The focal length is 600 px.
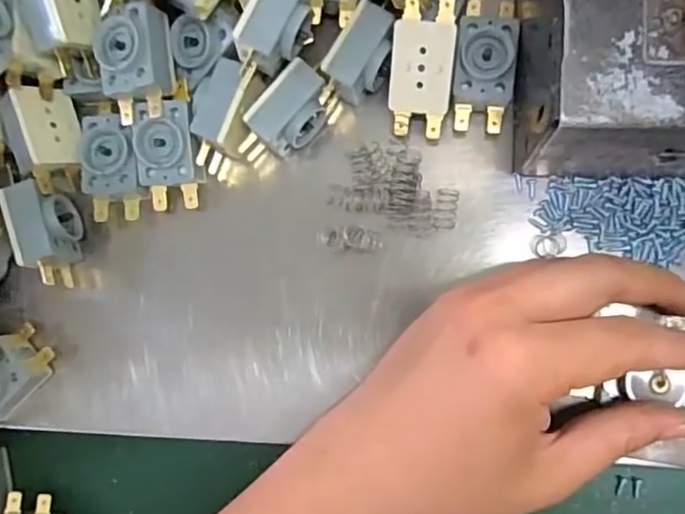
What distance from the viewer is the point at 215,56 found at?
267 mm

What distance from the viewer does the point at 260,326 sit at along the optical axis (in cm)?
27.7

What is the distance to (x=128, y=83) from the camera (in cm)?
26.0

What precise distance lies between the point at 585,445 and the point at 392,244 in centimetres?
11.5

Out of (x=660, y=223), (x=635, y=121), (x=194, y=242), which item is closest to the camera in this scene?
(x=635, y=121)

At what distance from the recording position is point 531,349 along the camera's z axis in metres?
0.187

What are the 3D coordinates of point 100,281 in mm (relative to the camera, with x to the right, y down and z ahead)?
(-118, 12, 297)

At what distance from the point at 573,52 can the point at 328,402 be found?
17.1 cm

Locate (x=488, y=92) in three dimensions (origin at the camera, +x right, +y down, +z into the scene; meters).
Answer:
(0.064, -0.072, 0.262)

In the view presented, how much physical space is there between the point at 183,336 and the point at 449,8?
0.188 metres

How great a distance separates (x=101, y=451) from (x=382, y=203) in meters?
0.187

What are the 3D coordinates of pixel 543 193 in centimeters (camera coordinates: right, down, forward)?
(9.2, -2.8, 26.9)

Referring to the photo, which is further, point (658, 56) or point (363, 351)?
point (363, 351)

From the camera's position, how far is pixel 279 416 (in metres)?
0.270

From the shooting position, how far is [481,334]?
195 millimetres

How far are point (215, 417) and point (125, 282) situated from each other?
0.079m

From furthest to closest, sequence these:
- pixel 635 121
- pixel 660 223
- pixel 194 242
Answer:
pixel 194 242 → pixel 660 223 → pixel 635 121

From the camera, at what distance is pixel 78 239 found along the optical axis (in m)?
0.285

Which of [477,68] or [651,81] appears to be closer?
[651,81]

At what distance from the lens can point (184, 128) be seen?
10.64 inches

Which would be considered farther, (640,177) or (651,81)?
(640,177)

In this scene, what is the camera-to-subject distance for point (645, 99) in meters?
0.191

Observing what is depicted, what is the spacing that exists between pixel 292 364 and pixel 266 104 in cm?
11.5
